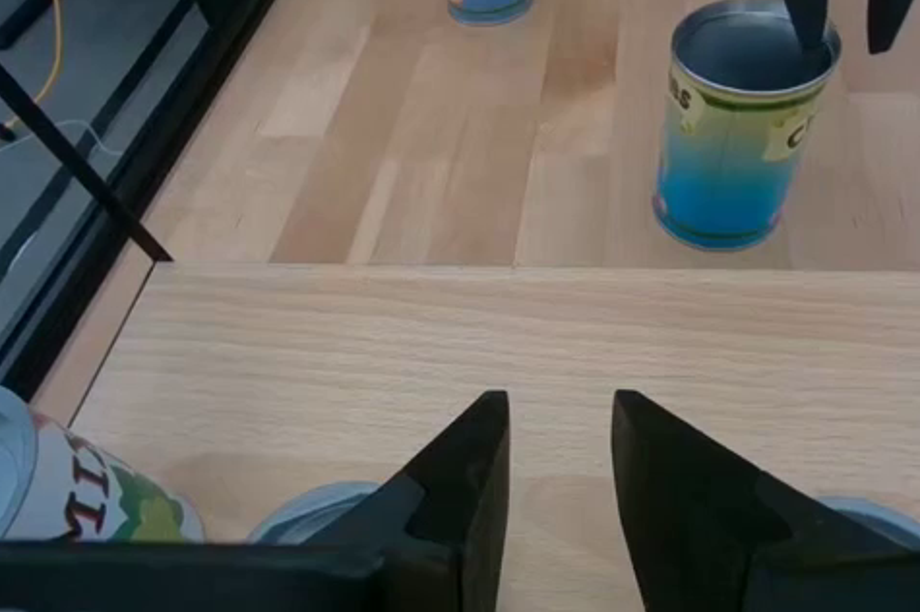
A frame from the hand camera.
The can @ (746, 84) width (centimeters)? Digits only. 6.1
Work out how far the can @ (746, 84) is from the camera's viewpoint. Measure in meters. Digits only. 0.257
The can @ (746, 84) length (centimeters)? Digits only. 11.5
